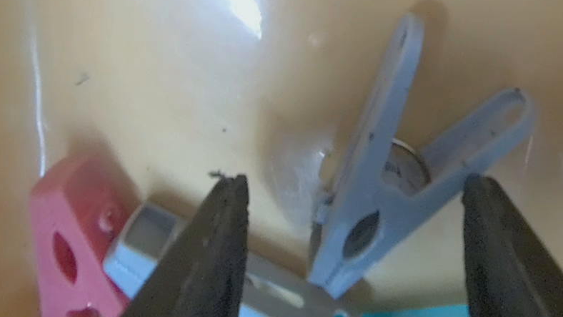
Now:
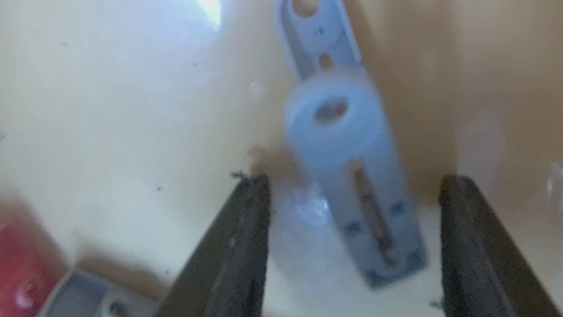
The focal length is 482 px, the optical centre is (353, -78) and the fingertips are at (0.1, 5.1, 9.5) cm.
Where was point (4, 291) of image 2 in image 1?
[88, 215]
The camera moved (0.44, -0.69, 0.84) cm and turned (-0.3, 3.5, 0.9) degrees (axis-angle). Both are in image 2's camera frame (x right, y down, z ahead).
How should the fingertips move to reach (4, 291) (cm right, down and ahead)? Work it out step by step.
In image 1: (88, 215)
Lens distortion: small
Corrected for the turn = (88, 215) rotated by (0.3, -3.5, -0.9) degrees = (54, 227)
Shift in y = 227 - 291 = -64 px
Pixels from centre = 227 - (-78) = 305 px
Depth = (focal length × move down - pixels from centre × move ahead) / shift = (482 × (-0.69) - 305 × 0.84) / (-64) = (-332.58 - 256.2) / (-64) = -588.78 / (-64) = 9.2 cm
Right of the camera ≈ -6.7 cm
Down from the camera ≈ 6.6 cm
Offset = (right, down, depth) - fingertips = (-6.7, 6.6, 9.2) - (0.1, 5.1, 9.5) = (-6.8, 1.5, -0.3) cm
Is that point where the fingertips would close? no
